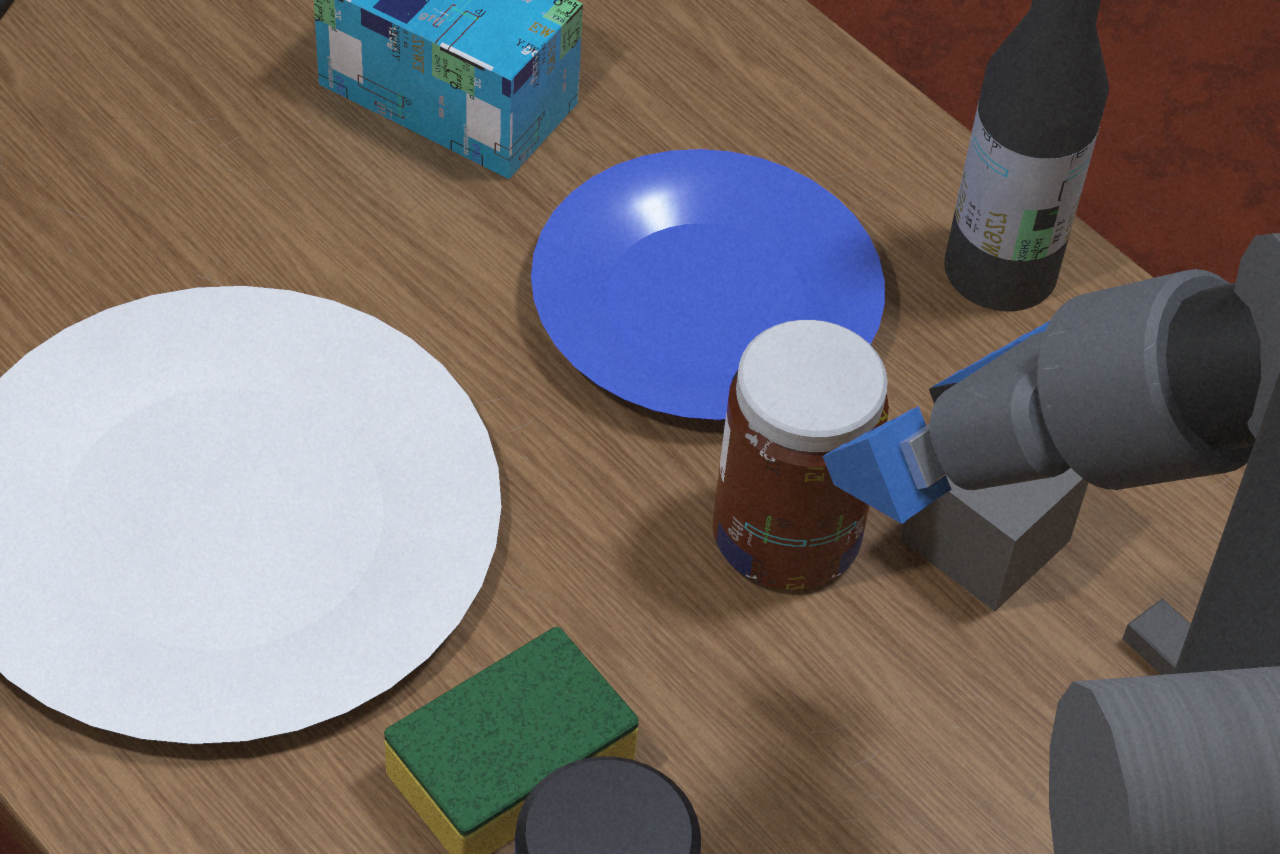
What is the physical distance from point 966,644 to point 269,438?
0.35 metres

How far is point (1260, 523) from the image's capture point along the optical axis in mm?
742

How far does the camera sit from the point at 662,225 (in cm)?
138.4

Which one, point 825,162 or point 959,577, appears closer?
point 959,577

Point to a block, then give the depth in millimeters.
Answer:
[1158,636], 1232 millimeters

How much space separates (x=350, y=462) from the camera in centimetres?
128.1

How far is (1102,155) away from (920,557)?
1.34 m

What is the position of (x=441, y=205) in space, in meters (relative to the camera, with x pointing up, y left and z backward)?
(0.117, 0.105, -1.391)

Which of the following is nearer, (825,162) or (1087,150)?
(1087,150)

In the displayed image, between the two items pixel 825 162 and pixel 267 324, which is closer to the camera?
pixel 267 324

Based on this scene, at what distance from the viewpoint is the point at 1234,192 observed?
251.4 cm

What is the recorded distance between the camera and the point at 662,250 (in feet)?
4.51

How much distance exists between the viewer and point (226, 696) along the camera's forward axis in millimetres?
1189

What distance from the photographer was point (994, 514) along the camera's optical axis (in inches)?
47.84

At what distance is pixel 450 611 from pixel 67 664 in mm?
175

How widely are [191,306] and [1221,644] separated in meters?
0.75

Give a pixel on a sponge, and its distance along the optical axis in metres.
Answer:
[504, 740], 1.154 metres

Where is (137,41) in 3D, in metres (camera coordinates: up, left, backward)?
(0.212, 0.276, -1.452)

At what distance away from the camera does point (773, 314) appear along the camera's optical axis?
135.2 centimetres
